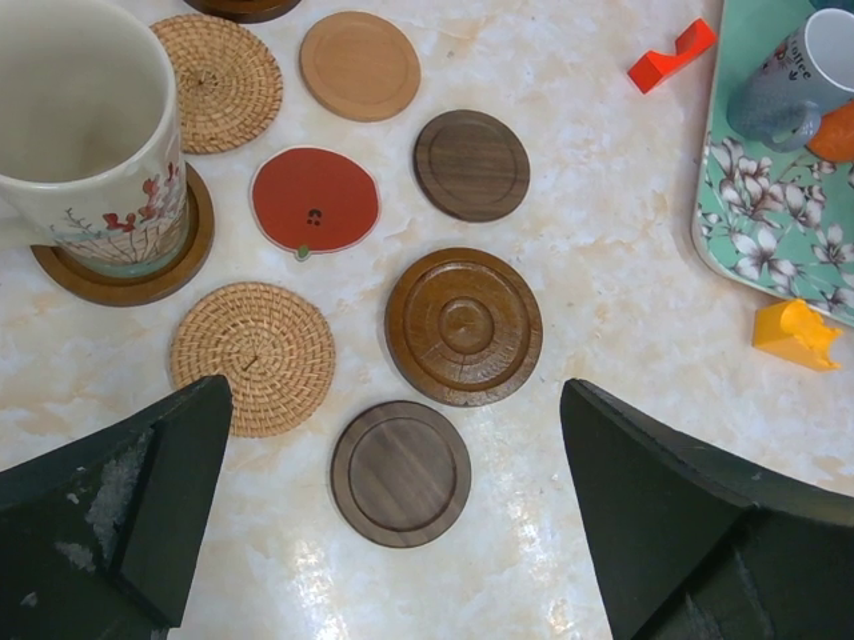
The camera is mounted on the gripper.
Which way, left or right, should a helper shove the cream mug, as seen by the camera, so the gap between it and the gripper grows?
left
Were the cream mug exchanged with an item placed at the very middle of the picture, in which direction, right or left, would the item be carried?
left
